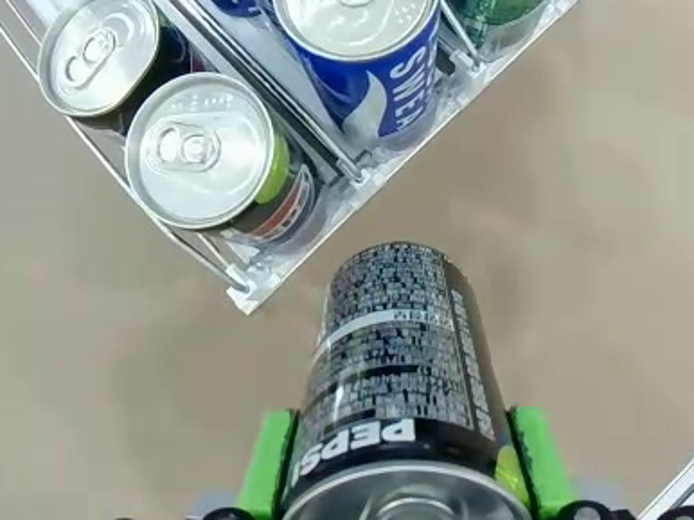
1. How far does the black Pepsi can seen at (396, 432) lie from the point of view of this shot?
4.3 inches.
2. I need to know which of the spot at pixel (444, 277) and the spot at pixel (405, 432) is farther from the camera.
The spot at pixel (444, 277).
3. what is distance of the dispenser seen at (247, 285) to the camera
12.4 inches.
4. What distance separates the dispenser seen at (247, 285) from the spot at pixel (355, 195)?
2.7 inches.
5. How far from the camera would you say the spot at pixel (306, 40) is?
7.4 inches.
6. Distance of the black Pepsi can seen at (396, 432) relative to the spot at pixel (306, 40)?
4.9 inches.
7. Which one is more in the foreground, the spot at pixel (13, 513) or the spot at pixel (427, 119)?
The spot at pixel (427, 119).
8. What is the distance between the camera and the spot at pixel (675, 387)?
11.9 inches.
